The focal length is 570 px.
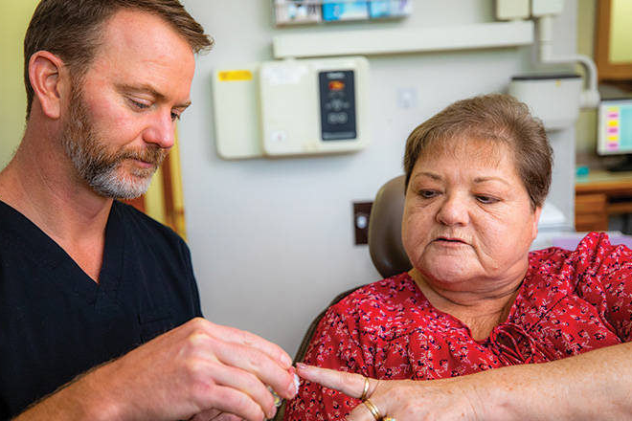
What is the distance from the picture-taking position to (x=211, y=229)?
7.43 ft

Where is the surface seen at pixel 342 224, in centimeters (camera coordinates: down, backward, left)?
(6, -233, -11)

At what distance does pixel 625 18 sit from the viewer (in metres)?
4.26

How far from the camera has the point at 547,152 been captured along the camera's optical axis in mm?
1287

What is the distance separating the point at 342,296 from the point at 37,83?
0.87m

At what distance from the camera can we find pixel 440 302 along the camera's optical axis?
1.31 m

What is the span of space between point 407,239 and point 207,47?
634mm

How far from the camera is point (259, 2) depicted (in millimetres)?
2176

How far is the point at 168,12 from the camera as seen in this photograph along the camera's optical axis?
112 centimetres

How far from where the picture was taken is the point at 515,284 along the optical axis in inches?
51.8

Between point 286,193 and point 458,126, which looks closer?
point 458,126

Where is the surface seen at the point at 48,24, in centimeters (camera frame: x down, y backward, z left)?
(-36, -111, 52)

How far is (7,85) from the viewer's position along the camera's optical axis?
9.06ft

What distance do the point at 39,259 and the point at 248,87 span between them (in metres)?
1.26

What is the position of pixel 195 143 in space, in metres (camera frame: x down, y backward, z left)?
(-0.26, -2.22, 0.47)

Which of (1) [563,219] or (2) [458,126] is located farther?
(1) [563,219]

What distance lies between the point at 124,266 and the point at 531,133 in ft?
3.04

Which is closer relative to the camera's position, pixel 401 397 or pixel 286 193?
pixel 401 397

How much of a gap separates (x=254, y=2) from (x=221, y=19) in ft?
0.46

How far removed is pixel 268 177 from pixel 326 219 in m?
0.29

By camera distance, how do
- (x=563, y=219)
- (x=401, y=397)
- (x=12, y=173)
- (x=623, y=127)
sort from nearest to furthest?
(x=401, y=397) → (x=12, y=173) → (x=563, y=219) → (x=623, y=127)

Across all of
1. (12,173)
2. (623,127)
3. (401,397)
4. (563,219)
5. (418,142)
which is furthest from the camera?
(623,127)

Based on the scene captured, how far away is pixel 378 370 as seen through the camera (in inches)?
45.9
